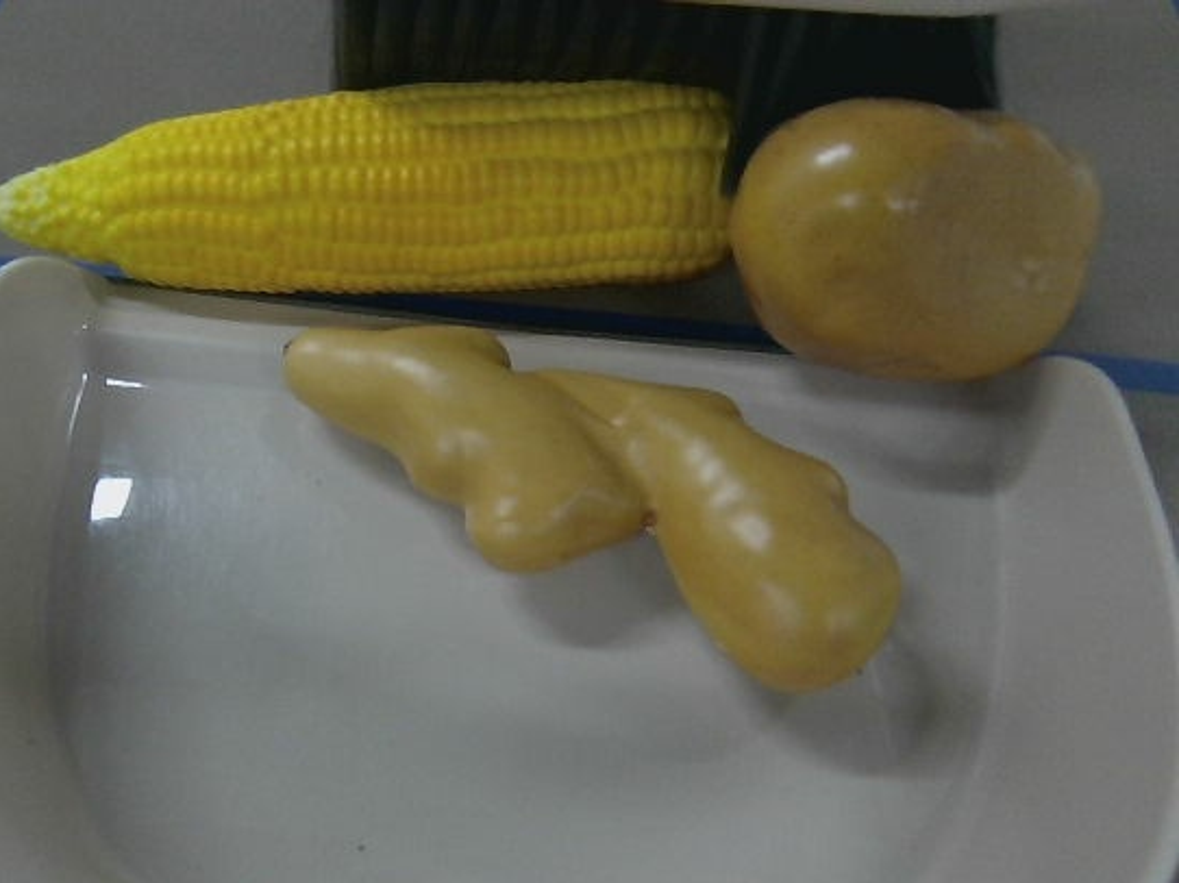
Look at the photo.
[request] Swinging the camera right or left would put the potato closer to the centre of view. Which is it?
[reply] right
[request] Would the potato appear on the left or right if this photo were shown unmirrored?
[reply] right
